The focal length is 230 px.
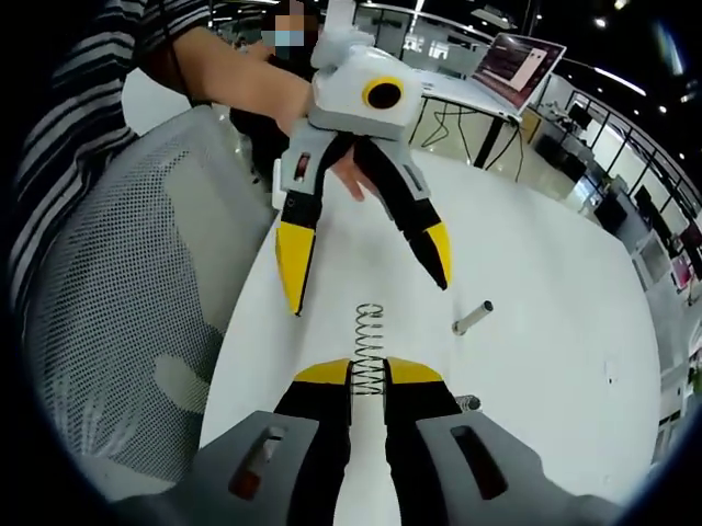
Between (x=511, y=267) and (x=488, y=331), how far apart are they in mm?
121

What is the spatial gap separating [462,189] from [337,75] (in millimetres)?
344

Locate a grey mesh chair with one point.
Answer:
(122, 297)

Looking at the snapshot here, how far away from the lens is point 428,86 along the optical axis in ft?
1.252

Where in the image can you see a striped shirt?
(100,99)

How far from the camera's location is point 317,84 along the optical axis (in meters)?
0.122

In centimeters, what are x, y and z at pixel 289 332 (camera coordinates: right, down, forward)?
(-6.6, 6.8, 20.0)

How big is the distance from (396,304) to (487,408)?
0.494 feet

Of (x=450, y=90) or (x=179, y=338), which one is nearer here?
(x=179, y=338)

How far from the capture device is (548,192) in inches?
92.19

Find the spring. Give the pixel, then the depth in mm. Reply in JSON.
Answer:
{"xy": [368, 343], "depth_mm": 204}

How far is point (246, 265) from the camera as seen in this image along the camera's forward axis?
248mm

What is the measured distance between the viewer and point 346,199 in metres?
0.321

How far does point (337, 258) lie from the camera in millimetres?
258

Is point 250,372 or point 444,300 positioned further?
point 444,300

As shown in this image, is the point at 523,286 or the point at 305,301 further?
the point at 523,286

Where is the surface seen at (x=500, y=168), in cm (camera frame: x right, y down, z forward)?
(173.9, -112.6, 234.2)

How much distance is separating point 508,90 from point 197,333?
0.749m

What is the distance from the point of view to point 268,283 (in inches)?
8.95

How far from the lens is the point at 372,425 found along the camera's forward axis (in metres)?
0.158
